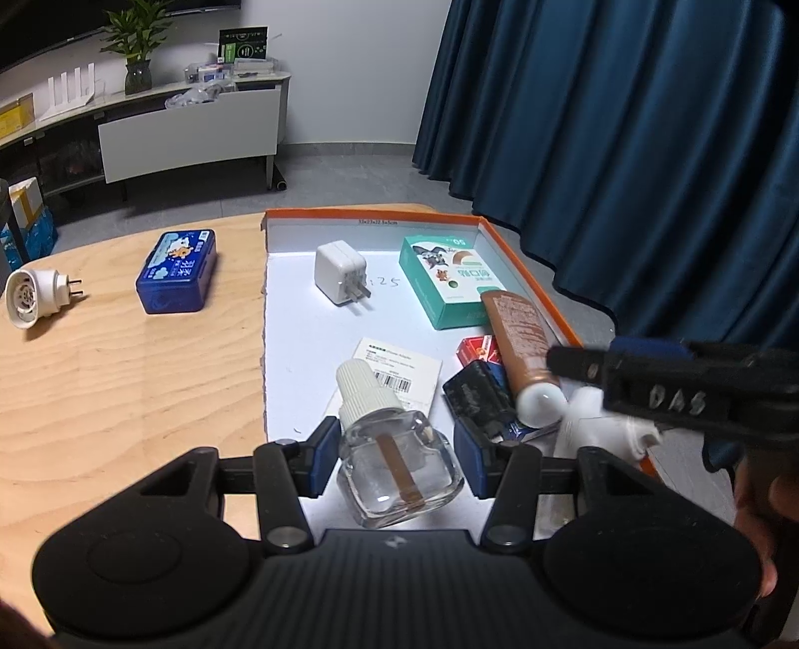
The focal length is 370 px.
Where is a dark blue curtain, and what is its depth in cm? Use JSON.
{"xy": [623, 125], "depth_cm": 77.0}
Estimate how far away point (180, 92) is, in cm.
83.0
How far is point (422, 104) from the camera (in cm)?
154.1
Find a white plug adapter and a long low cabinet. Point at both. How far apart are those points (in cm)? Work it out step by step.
White plug adapter: pixel (339, 272), depth ≈ 28.3 cm
Long low cabinet: pixel (190, 130), depth ≈ 86.9 cm
Gap across the image ≈ 83.4 cm
Depth gap = 86.9 - 28.3 = 58.6 cm
Total distance = √(gap across the image² + depth gap²) = √(83.4² + 58.6²) = 101.9 cm
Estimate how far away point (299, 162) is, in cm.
147.3
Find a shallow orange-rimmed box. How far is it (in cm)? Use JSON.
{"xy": [311, 339], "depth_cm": 27.8}
